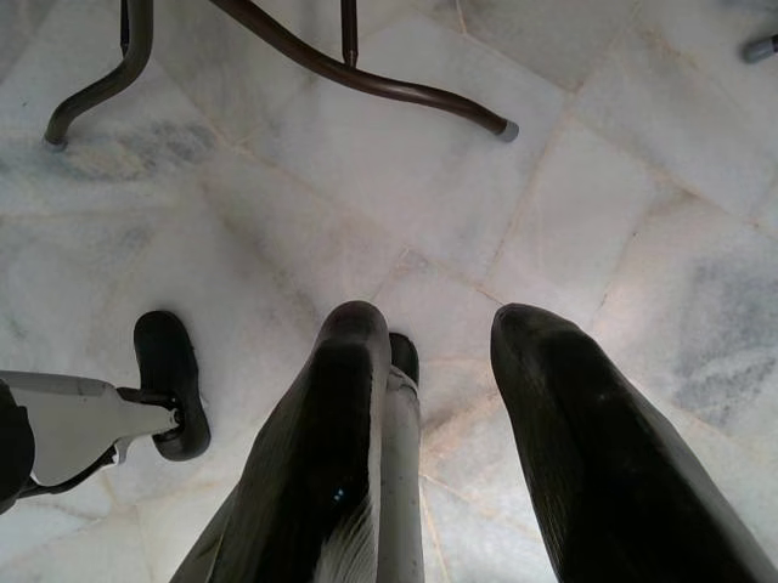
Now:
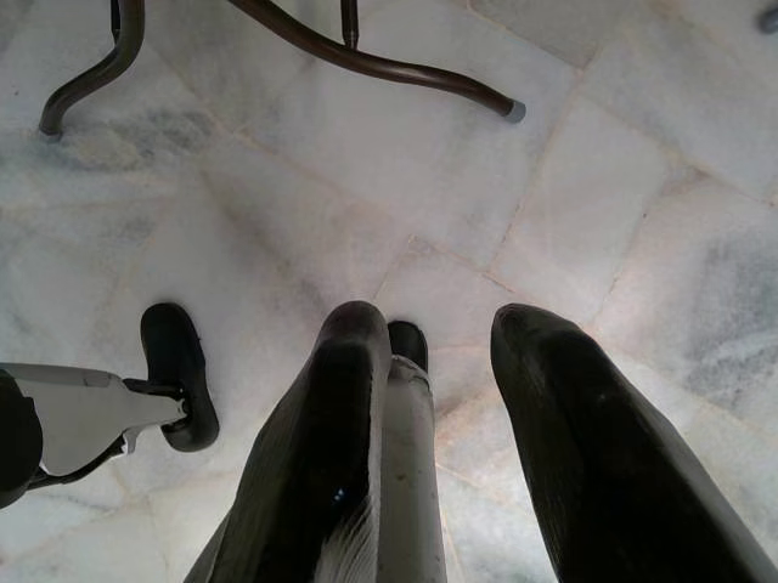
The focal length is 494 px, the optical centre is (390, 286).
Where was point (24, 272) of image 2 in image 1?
[23, 278]
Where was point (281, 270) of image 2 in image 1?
[277, 280]
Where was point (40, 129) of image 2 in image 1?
[46, 139]
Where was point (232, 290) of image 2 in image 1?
[228, 300]
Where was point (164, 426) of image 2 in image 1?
[156, 436]
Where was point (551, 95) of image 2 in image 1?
[543, 116]
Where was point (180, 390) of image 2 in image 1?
[172, 399]
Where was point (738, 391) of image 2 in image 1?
[726, 408]
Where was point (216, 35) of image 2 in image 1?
[221, 53]
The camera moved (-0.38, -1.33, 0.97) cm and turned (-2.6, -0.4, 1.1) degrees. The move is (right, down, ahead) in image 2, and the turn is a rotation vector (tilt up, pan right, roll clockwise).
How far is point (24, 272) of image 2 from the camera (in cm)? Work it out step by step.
In image 1: (23, 278)
Lens distortion: small
Corrected for the turn = (23, 278) rotated by (2.6, 0.4, -1.1) degrees = (28, 263)
Parallax in y = 263 - 272 = -9 px, too small to triangulate
Depth by eye ≈ 68.6 cm
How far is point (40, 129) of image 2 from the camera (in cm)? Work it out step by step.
In image 1: (46, 139)
Lens distortion: small
Corrected for the turn = (46, 139) rotated by (2.6, 0.4, -1.1) degrees = (43, 122)
Parallax in y = 122 - 129 = -7 px, too small to triangulate
Depth by eye ≈ 66.3 cm
